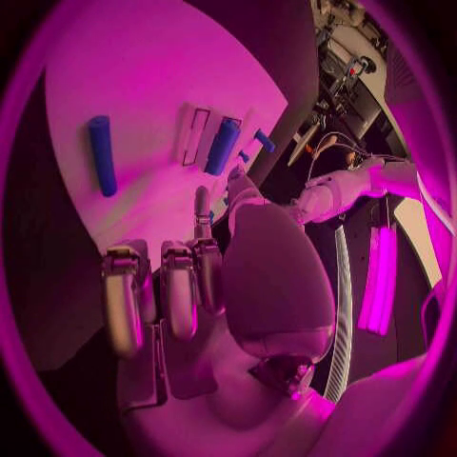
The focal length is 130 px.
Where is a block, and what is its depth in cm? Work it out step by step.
Pixel: (225, 145)
Opposite edges: (213, 142), (232, 151)
Size in the image = √((232 − 213)² + (151 − 142)²) = 21 px
Physical size ≈ 2.4 cm
Distance from the camera = focal length × physical size ÷ size in the image = 130 × 2.4 ÷ 21 = 14.9 cm
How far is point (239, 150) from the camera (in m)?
0.23
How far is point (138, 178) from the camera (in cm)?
11.1
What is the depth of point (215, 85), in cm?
10.1
